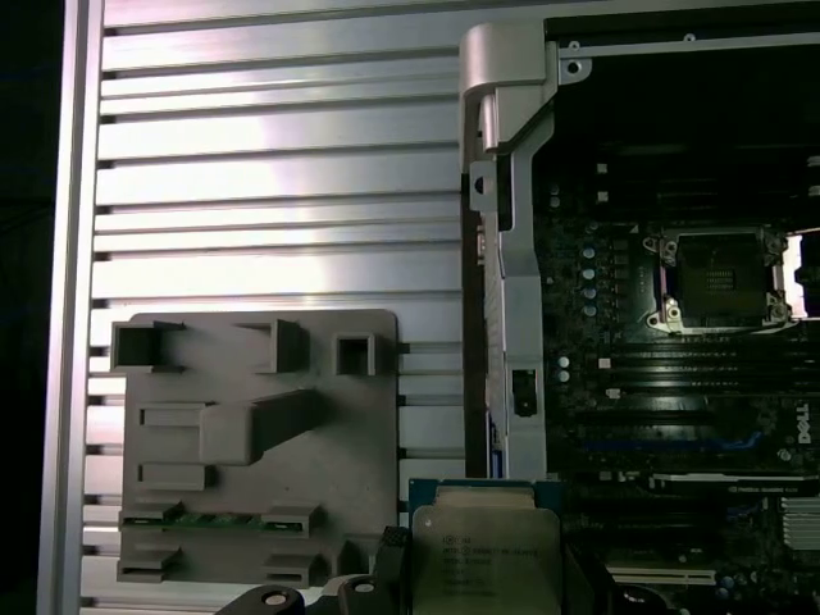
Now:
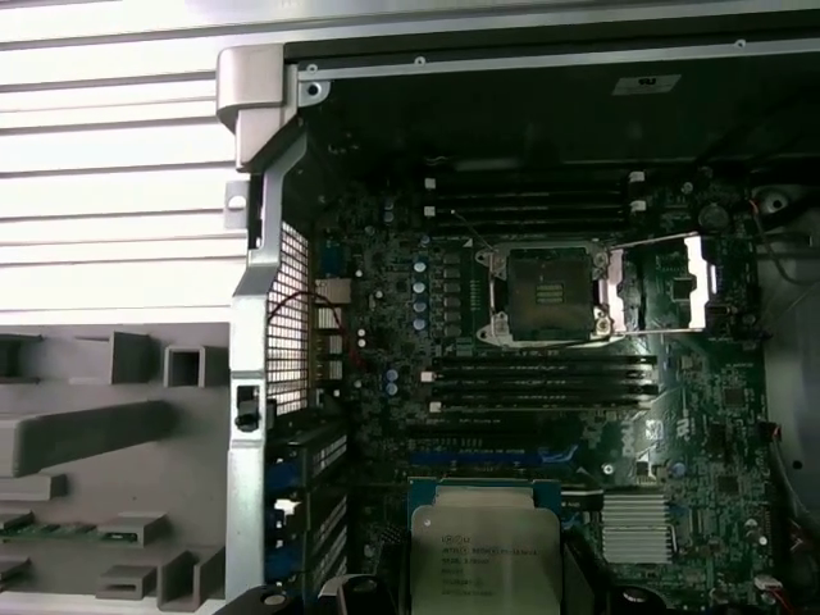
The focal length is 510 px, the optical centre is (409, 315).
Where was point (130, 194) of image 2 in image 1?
[272, 178]
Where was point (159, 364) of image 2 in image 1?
[309, 353]
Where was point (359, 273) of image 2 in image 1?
hidden
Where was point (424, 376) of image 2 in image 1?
[602, 362]
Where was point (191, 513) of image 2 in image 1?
[349, 502]
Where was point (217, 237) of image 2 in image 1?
[368, 223]
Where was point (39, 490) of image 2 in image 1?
[194, 479]
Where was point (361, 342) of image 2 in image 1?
hidden
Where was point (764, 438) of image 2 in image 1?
out of view
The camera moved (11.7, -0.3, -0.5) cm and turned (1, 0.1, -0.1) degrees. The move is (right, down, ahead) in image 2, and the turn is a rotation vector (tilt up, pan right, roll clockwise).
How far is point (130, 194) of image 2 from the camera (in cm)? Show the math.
In image 1: (272, 178)
Lens distortion: small
With the camera's turn undone = (272, 178) rotated by (-1, -0.1, 0.1) degrees = (272, 187)
Shift in x = 272 - 130 = 142 px
Pixels from centre = 272 - 409 = -137 px
Depth = (focal length * move right - pixels from centre * move ahead) / shift = (510 * 11.7 - (-137) * (-0.5)) / 142 = (5967 - 68.5) / 142 = 5898.5 / 142 = 41.5 cm
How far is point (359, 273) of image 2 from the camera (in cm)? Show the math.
In image 1: hidden, so can't triangulate
Depth by eye: about 35.8 cm
